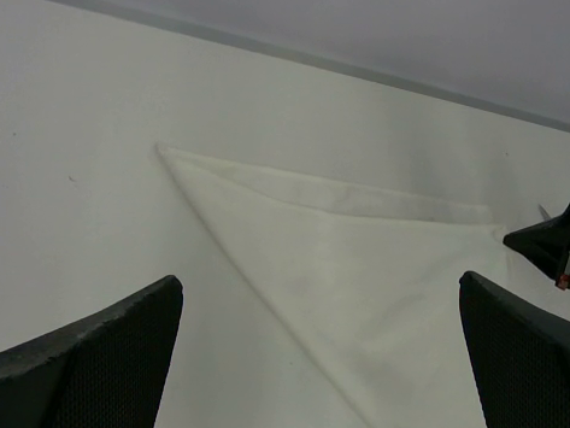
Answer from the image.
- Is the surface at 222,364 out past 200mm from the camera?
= Yes
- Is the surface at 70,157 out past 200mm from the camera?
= Yes
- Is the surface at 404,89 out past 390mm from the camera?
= Yes
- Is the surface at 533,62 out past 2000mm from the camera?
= No
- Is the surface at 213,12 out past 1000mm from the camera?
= No
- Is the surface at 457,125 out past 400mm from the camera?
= Yes
